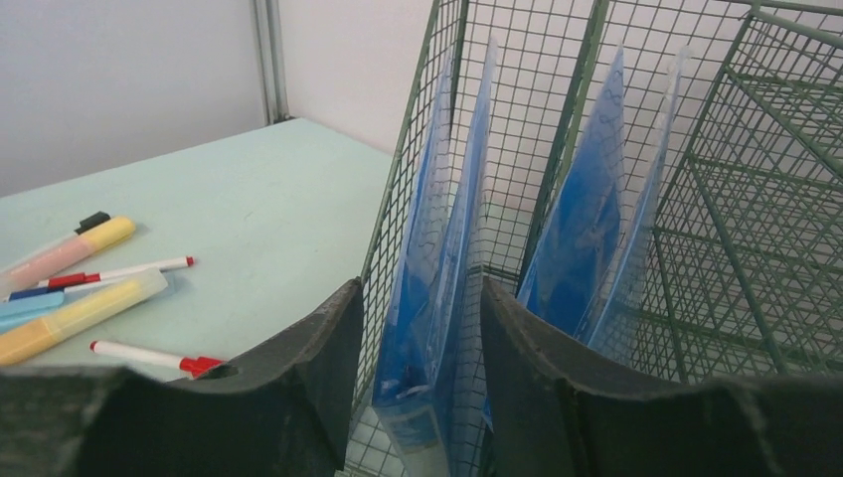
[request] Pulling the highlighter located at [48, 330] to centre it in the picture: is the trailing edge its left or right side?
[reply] Left
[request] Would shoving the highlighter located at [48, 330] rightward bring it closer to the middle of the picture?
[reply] Yes
